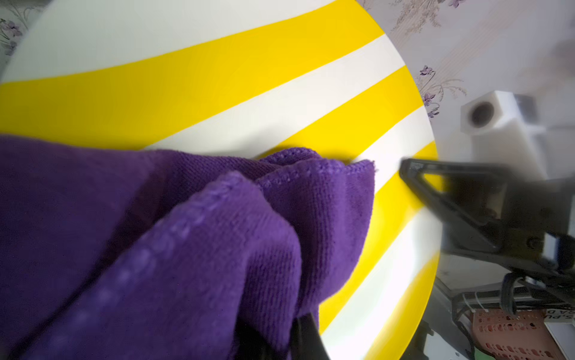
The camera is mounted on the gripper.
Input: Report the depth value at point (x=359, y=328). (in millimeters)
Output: 141
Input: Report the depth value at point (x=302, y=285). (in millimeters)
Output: 72
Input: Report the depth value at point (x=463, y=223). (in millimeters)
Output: 151
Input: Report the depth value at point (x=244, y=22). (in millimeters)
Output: 110
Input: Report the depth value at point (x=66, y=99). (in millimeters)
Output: 72
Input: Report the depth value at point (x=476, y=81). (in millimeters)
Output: 393
